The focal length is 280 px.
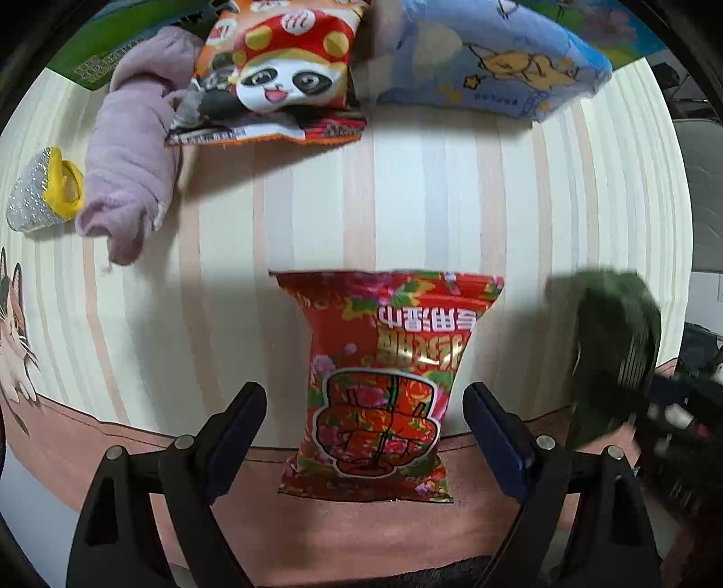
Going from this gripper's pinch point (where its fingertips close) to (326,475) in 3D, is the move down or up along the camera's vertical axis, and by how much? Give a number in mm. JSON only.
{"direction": "down", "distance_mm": 136}

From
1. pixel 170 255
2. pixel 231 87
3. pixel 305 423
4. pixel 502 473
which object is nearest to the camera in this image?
pixel 502 473

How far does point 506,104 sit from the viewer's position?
21.6cm

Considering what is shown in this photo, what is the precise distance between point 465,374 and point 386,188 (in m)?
0.22

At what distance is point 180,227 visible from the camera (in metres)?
0.24

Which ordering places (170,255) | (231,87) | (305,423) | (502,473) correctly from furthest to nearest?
1. (305,423)
2. (170,255)
3. (231,87)
4. (502,473)

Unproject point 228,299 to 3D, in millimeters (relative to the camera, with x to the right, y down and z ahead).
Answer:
(-136, -8, 258)

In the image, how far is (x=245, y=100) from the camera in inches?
5.82

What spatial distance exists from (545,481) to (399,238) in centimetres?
24.1

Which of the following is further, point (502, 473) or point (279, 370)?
point (279, 370)

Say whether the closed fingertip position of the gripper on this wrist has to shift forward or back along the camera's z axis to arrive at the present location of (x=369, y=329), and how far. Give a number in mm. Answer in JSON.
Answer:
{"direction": "forward", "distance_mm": 70}

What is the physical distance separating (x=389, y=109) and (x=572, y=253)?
28.6 cm

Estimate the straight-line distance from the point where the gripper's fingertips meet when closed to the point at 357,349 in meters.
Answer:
0.07

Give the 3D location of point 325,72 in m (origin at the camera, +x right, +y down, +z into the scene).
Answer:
(-0.029, -0.179, 0.153)

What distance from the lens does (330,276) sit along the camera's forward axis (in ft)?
0.67

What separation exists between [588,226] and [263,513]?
633mm

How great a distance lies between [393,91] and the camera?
0.671ft

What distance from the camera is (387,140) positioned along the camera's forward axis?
0.792ft

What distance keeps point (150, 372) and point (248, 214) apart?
23.1cm

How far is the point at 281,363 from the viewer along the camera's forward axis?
0.28 meters

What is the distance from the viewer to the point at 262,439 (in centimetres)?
29.4

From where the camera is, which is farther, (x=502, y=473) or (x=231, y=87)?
(x=231, y=87)

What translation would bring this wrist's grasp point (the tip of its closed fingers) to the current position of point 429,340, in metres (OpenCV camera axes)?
(0.049, -0.011, 0.071)

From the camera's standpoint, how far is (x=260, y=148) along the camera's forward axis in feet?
0.76

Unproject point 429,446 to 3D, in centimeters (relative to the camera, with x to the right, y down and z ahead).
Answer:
(6.0, 12.4, 22.4)

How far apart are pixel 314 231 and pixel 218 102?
0.493ft

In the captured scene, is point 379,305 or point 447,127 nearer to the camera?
point 379,305
